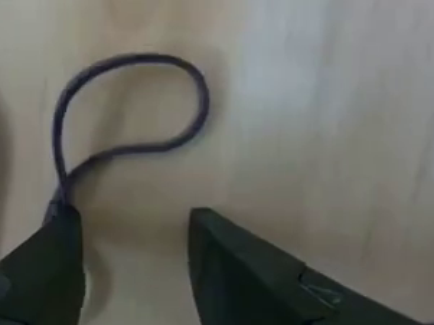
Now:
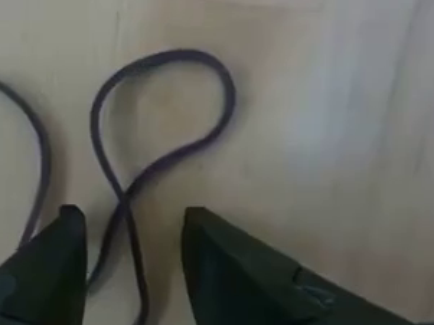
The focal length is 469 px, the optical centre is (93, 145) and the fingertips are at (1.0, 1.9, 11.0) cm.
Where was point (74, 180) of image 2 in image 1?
[19, 155]
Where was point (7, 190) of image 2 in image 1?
out of view
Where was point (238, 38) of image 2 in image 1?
out of view
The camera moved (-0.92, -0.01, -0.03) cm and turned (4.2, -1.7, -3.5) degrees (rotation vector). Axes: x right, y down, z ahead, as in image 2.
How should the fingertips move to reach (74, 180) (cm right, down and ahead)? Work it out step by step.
Same point in image 1: (19, 155)
Lens distortion: small
Without the rotation = (19, 155) rotated by (-4.2, 1.7, 3.5) degrees = (31, 185)
Disparity in x = 31 - 74 = -43 px
Pixels from centre = 31 - 93 = -62 px
Depth = (focal length * move right - pixels from centre * move ahead) / disparity = (469 * (-0.92) - (-62) * (-0.03)) / (-43) = (-431.48 - 1.86) / (-43) = -433.34 / (-43) = 10.1 cm
Right of the camera = (x - centre x) * depth / focal length = (74 - 93) * 10.1 / 469 = -0.4 cm
Down from the camera = (y - centre y) * depth / focal length = (180 - 145) * 10.1 / 469 = 0.8 cm
Offset = (right, down, depth) - fingertips = (-0.4, 0.8, 10.1) - (1.0, 1.9, 11.0) = (-1.4, -1.1, -0.9) cm
Between the fingers? maybe
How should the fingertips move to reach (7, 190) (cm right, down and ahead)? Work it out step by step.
Same point in image 1: out of view, so can't triangulate
Depth by eye: about 10.6 cm
Right of the camera = (x - centre x) * depth / focal length = (7 - 93) * 10.6 / 469 = -1.9 cm
Down from the camera = (y - centre y) * depth / focal length = (190 - 145) * 10.6 / 469 = 1.0 cm
Offset = (right, down, depth) - fingertips = (-1.9, 1.0, 10.6) - (1.0, 1.9, 11.0) = (-2.9, -0.9, -0.4) cm
Between the fingers? maybe
